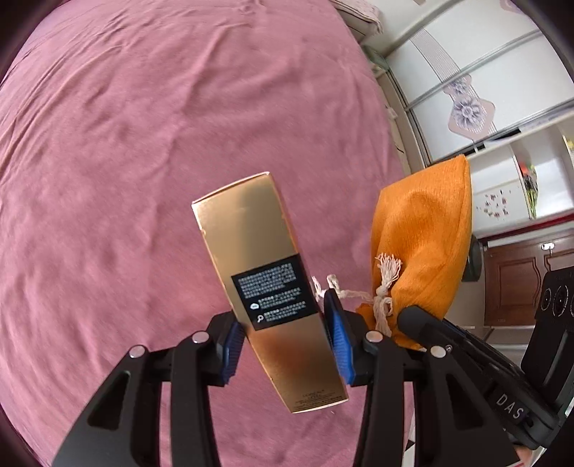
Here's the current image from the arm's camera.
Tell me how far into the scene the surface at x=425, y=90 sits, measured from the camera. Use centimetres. 104 centimetres, roughly.
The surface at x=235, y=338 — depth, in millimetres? About 85 millimetres from the camera.
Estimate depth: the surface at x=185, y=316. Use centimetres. Maybe 17 centimetres.
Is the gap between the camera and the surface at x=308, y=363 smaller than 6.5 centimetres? nope
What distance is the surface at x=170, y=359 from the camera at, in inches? Roughly 3 inches.
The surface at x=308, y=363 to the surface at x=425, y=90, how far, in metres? Looks like 1.75 metres.
